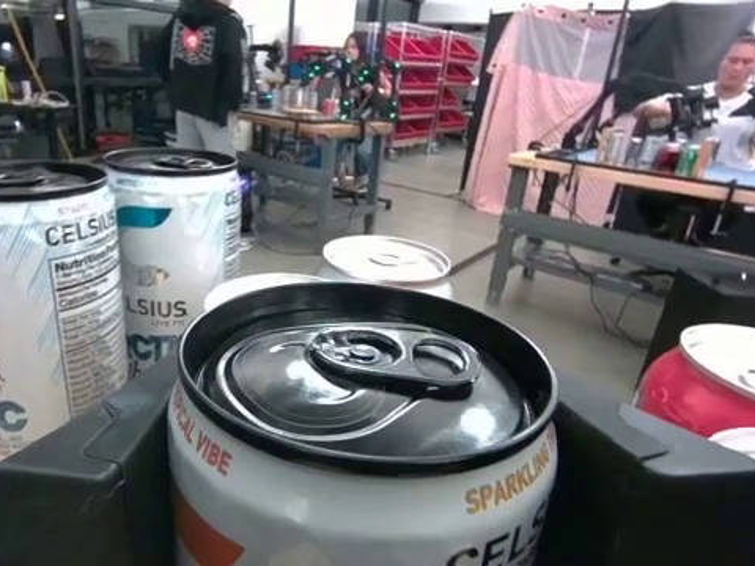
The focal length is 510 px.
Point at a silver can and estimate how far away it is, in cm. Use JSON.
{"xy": [384, 260], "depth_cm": 21.8}
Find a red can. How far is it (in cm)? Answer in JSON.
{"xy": [730, 382], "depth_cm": 14.0}
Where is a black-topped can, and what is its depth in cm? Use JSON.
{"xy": [364, 453], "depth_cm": 5.9}
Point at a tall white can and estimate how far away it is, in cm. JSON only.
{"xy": [18, 217], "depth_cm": 14.4}
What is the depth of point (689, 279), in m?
1.844
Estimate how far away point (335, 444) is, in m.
0.060
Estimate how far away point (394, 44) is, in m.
4.930
